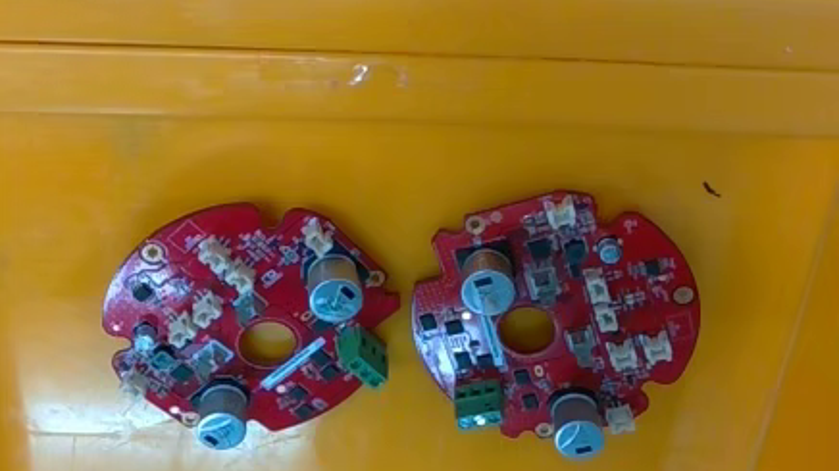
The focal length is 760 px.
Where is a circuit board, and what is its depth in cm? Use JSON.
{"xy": [626, 304], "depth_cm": 23.8}
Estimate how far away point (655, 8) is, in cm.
15.5
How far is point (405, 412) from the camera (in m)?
0.27
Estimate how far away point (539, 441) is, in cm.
27.8
